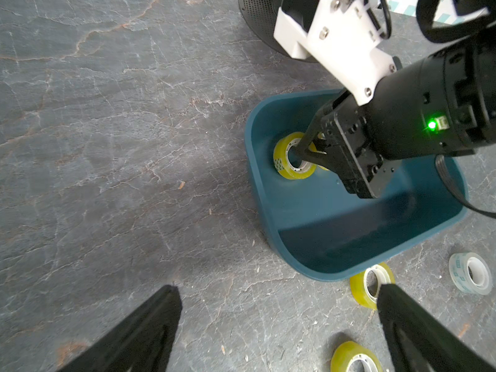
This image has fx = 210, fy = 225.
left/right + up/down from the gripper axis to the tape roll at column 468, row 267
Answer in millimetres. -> right by 259 mm, down by 137 mm
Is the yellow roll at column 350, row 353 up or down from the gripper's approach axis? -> down
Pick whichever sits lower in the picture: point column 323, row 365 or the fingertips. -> point column 323, row 365
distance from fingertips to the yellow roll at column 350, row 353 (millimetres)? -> 158 mm
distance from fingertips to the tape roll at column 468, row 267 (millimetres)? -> 323 mm
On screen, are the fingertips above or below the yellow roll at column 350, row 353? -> above
